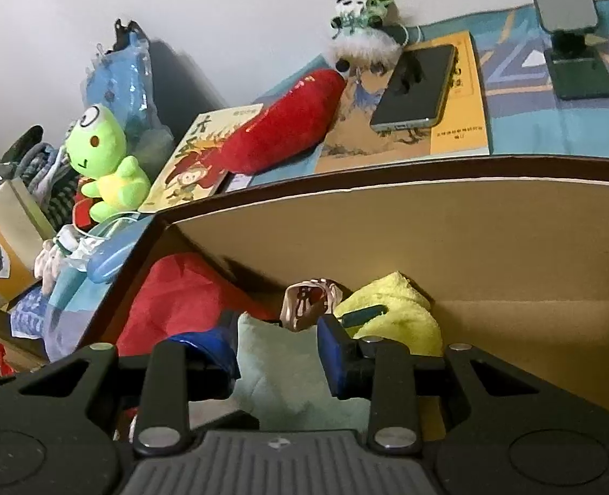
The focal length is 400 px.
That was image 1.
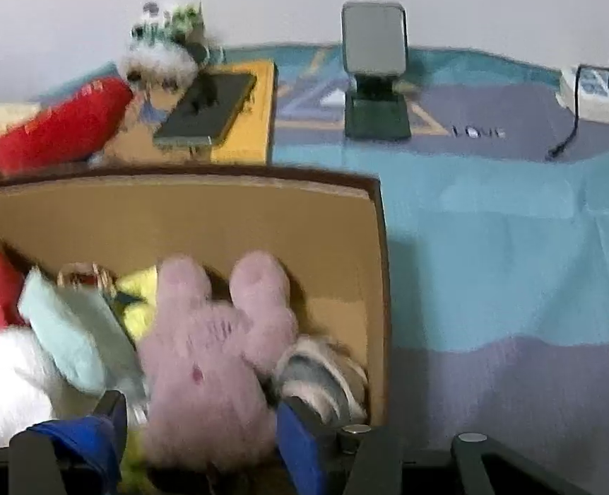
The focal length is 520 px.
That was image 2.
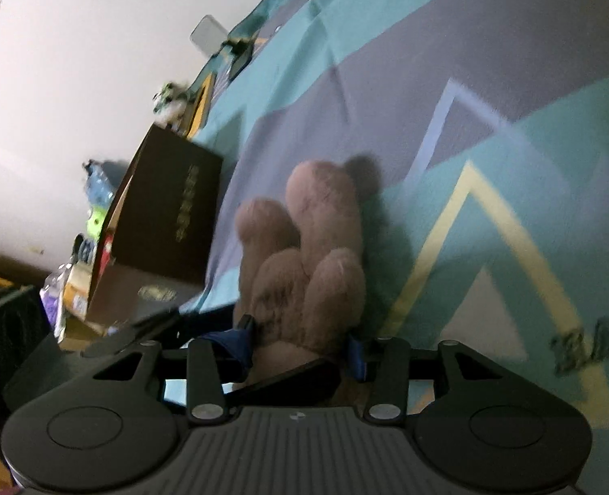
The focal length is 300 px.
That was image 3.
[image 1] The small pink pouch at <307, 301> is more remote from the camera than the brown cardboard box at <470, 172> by 4 inches.
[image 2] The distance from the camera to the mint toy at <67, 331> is 10 inches.
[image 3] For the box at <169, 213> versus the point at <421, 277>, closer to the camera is the point at <421, 277>.
